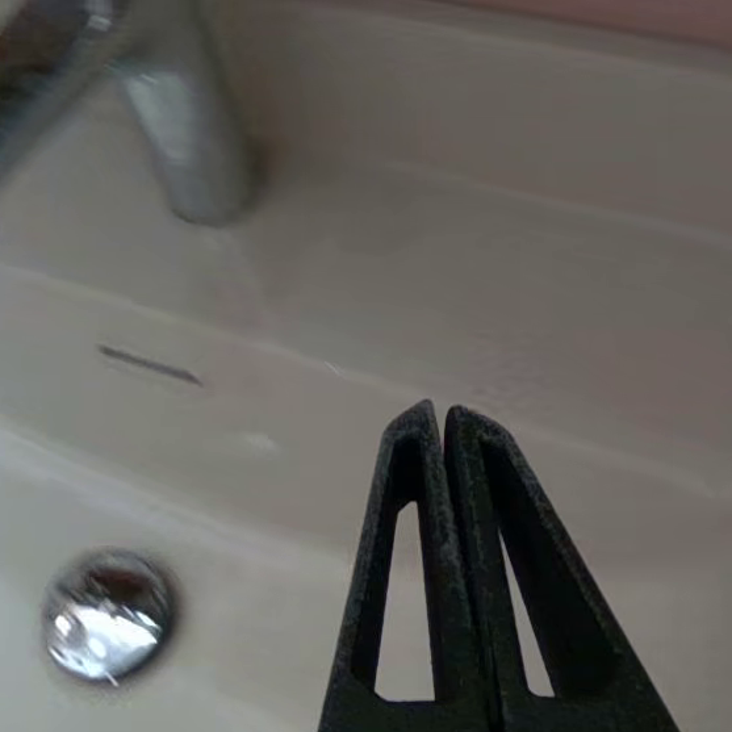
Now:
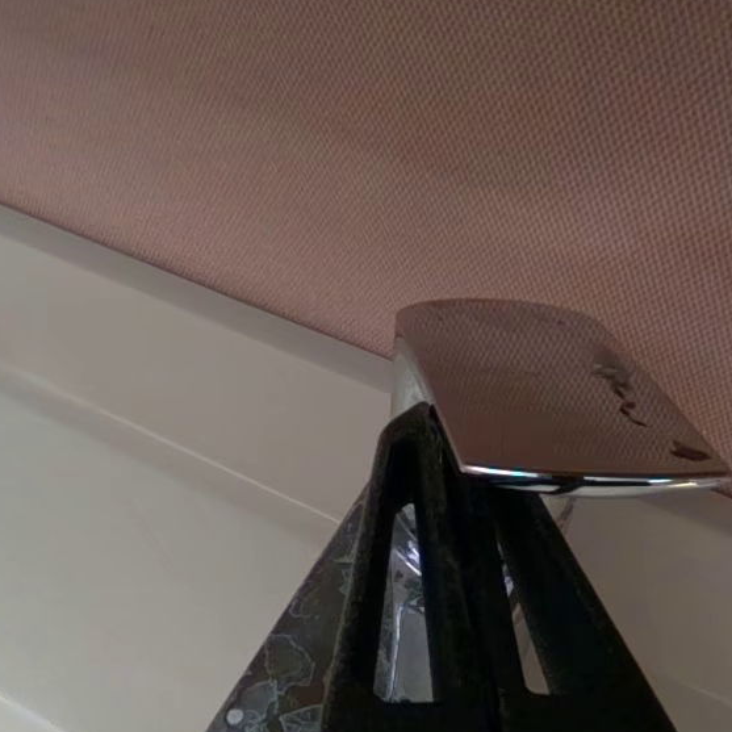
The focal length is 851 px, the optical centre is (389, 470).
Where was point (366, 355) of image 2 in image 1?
out of view
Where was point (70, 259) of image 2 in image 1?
out of view
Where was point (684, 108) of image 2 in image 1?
out of view
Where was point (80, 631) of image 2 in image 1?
out of view
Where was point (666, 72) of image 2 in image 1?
out of view
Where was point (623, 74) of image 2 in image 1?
out of view
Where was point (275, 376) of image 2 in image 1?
out of view
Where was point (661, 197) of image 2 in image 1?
out of view
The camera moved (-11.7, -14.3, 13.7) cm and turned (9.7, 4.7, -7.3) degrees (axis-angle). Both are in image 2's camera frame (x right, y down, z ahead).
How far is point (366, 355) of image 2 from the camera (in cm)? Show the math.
In image 1: out of view, so can't triangulate
Depth ≈ 25.4 cm
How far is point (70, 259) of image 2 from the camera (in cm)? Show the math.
In image 1: out of view, so can't triangulate
Depth ≈ 28.1 cm
